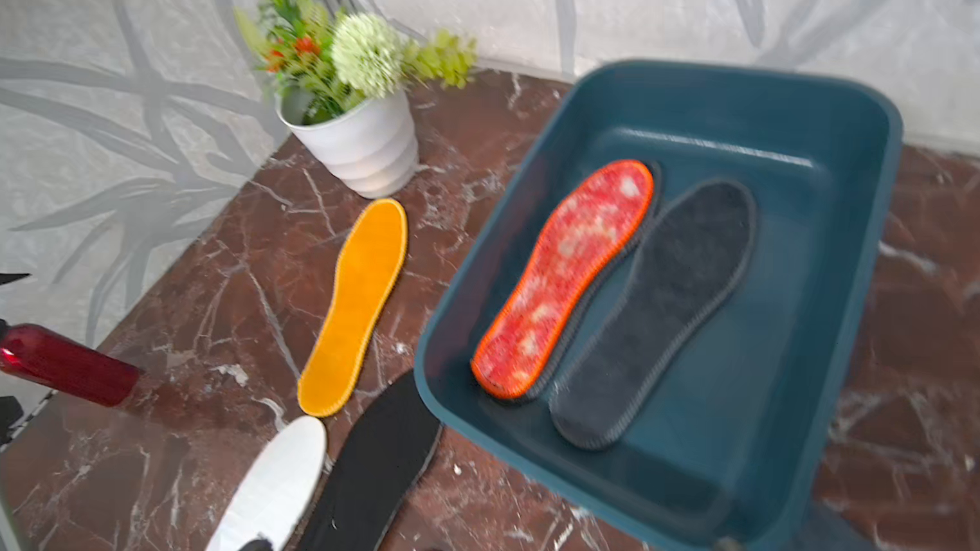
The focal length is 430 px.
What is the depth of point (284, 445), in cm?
39.3
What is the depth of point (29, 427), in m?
0.498
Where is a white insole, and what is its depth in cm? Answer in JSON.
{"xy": [271, 500], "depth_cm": 37.2}
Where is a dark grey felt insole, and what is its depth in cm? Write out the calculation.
Pixel: (690, 259)
Endpoints: (575, 445), (739, 183)
Apparent span = √((739 - 575)² + (445 - 183)²) = 309 px
Physical span ≈ 25.6 cm
Depth = focal length · physical span / apparent span = 430 · 25.6 / 309 = 35.6 cm
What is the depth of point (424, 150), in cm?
53.5
